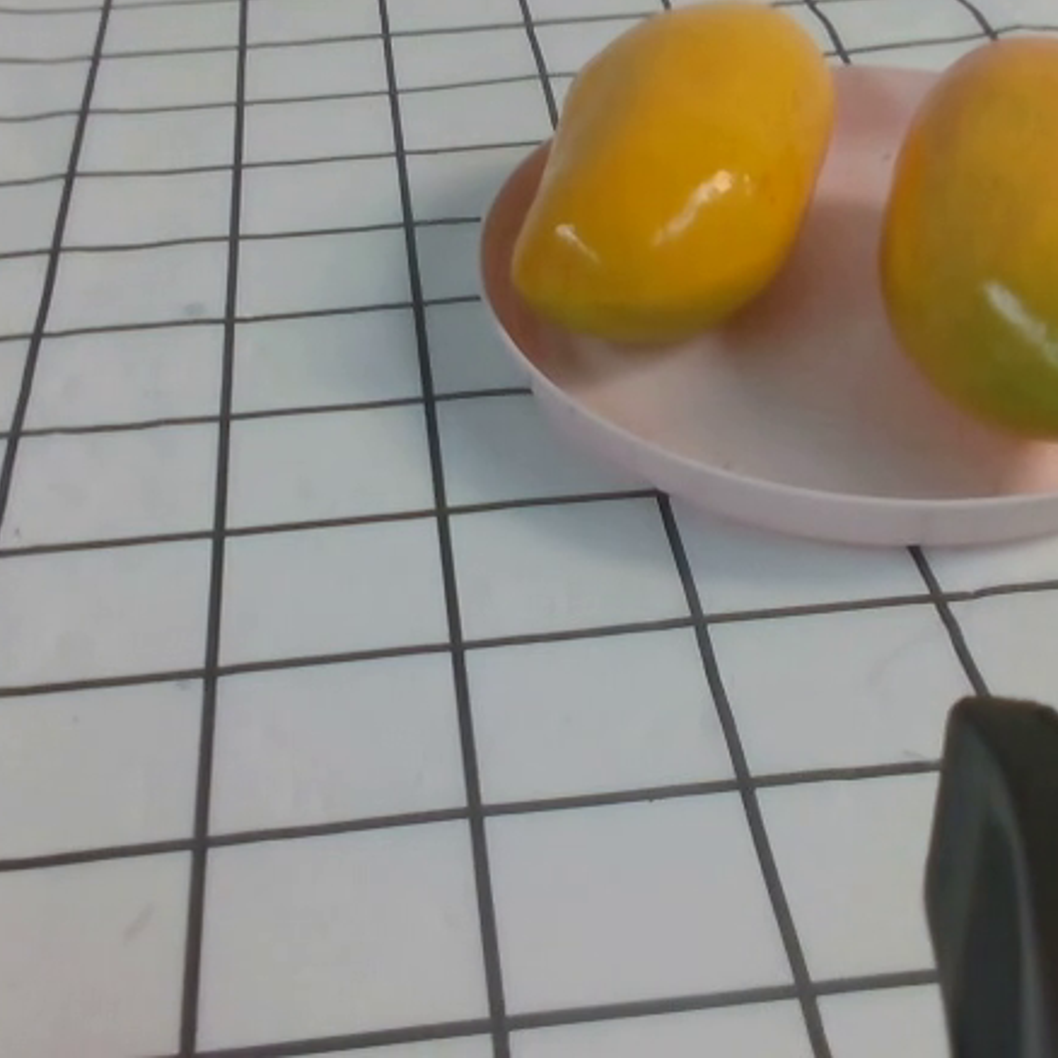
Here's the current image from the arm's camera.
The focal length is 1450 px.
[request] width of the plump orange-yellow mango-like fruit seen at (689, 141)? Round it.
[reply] 6 cm
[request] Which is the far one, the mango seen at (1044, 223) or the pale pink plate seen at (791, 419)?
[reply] the pale pink plate
